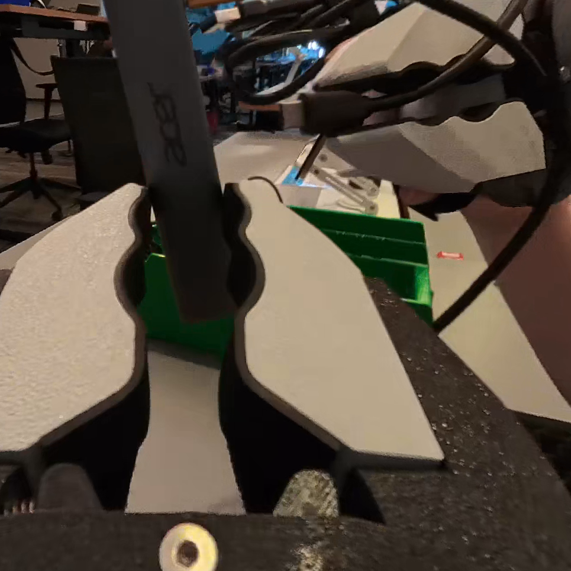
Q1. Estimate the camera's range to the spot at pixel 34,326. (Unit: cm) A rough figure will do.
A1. 8cm

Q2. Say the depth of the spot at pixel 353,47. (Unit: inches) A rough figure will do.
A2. 6in

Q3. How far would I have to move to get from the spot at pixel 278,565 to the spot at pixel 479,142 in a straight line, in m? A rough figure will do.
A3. 0.16m

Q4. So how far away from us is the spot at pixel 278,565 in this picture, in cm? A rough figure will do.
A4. 5cm

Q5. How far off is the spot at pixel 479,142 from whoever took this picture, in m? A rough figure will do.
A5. 0.17m

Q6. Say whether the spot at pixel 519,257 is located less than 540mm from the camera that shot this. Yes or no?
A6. yes

